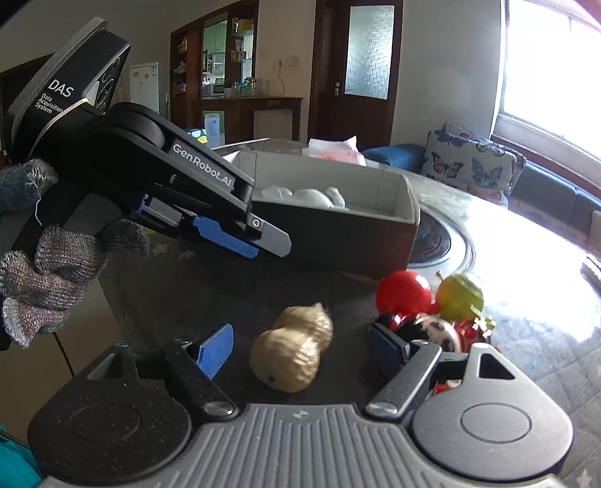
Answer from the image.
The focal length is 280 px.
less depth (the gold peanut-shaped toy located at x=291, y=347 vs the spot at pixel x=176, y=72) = gold peanut-shaped toy located at x=291, y=347
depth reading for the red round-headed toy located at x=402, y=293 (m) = 0.209
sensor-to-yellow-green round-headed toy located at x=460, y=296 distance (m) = 0.204
